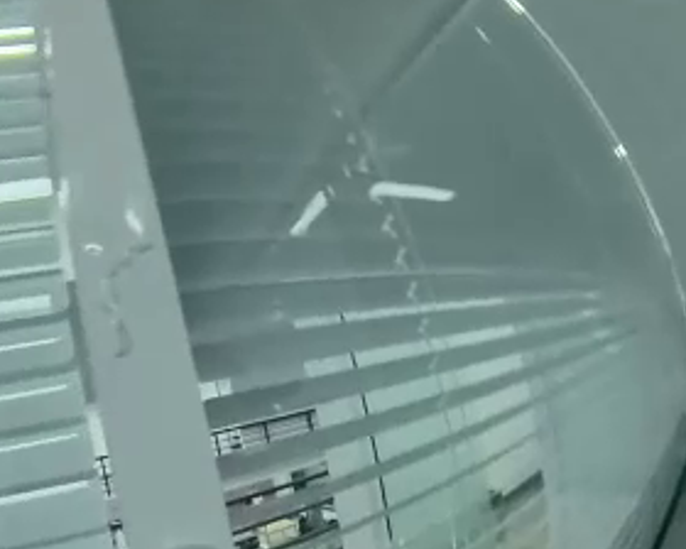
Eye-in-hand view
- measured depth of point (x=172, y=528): 8 centimeters.
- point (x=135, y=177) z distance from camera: 12 centimeters.
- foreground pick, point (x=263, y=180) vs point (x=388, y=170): Point (x=263, y=180).
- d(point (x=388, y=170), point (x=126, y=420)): 25 centimeters.
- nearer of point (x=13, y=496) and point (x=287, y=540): Point (x=13, y=496).
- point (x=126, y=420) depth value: 9 centimeters.
